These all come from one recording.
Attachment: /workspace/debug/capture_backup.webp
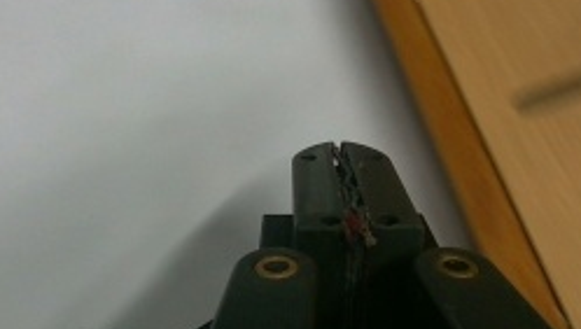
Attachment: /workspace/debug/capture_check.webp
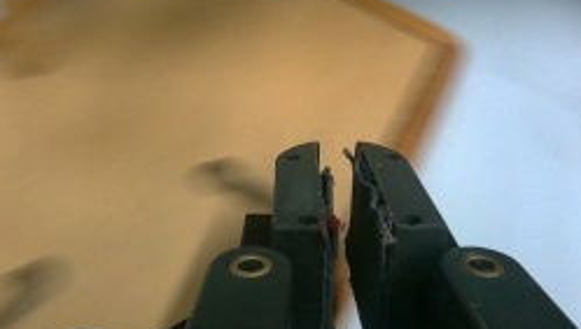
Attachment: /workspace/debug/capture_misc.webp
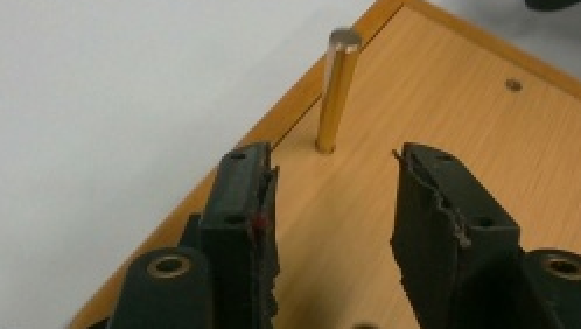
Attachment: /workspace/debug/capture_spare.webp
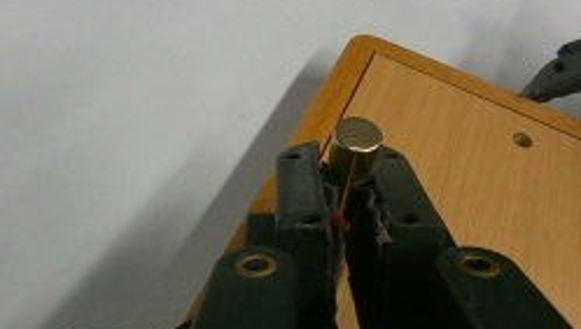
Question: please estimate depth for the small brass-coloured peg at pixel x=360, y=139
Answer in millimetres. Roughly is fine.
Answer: ~83mm

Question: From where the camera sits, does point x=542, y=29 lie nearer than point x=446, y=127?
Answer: No

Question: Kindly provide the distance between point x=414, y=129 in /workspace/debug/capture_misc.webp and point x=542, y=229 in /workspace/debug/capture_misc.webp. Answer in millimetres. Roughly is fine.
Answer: ~48mm

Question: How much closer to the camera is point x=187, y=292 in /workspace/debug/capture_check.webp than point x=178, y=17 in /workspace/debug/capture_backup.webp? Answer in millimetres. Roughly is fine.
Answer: 21mm

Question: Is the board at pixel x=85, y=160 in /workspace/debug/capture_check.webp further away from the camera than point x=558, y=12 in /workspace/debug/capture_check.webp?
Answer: No

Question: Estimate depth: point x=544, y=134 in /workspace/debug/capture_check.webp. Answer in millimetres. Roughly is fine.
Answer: ~174mm

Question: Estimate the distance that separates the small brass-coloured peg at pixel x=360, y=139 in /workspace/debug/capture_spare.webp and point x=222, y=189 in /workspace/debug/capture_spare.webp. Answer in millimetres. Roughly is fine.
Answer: ~63mm

